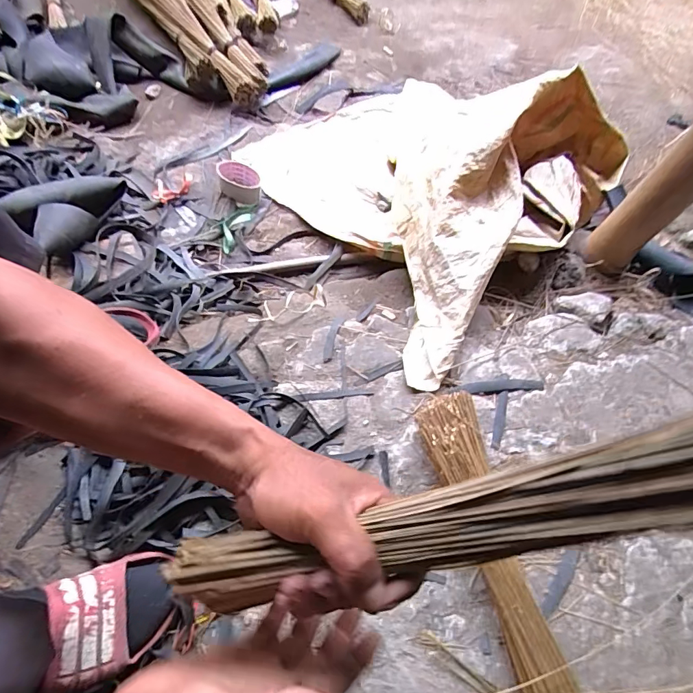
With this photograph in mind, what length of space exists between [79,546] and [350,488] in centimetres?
44.7

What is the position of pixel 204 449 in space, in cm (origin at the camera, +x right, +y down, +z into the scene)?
(-9.3, 6.8, 28.8)

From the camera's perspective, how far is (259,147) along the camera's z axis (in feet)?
3.32

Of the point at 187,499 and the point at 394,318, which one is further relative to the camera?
the point at 394,318

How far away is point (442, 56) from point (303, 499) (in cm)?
132.9

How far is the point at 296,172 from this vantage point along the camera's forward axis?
1.00m

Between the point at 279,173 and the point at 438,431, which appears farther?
the point at 279,173

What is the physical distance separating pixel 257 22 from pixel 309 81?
0.655 feet

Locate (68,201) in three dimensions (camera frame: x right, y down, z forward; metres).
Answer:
(-0.463, -0.240, 0.765)

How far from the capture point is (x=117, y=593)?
47.5 cm

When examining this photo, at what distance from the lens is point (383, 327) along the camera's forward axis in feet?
2.28

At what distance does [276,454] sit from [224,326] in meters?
0.47

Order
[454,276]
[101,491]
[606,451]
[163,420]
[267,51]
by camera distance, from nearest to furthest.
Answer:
[606,451], [163,420], [101,491], [454,276], [267,51]

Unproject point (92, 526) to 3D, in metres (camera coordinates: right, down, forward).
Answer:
(-0.317, 0.228, 0.549)

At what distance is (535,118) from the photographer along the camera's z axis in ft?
2.67

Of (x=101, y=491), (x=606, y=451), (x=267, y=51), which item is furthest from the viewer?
(x=267, y=51)

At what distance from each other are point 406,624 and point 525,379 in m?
0.37

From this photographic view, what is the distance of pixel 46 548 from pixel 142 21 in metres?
1.32

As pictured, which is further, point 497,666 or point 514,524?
point 497,666

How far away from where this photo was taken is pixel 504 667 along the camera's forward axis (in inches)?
18.92

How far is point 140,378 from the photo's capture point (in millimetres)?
292

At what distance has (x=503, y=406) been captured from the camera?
2.041 feet

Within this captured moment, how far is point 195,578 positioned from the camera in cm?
27.0
